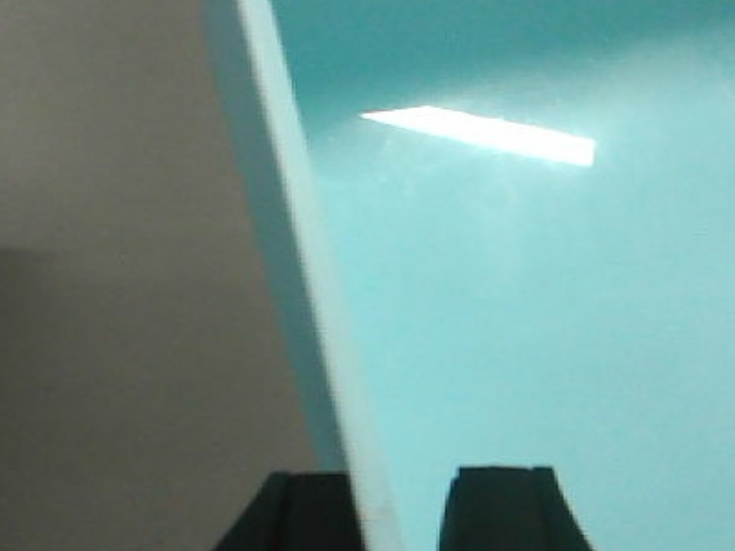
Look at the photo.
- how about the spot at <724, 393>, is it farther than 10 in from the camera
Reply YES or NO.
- NO
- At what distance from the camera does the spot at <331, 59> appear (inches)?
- 9.0 in
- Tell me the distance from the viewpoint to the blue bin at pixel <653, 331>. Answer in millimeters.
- 218 mm
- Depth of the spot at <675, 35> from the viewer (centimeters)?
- 30.0 cm
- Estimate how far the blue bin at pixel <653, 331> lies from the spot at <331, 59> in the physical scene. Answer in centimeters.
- 10.4 cm
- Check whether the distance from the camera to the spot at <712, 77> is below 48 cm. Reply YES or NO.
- YES
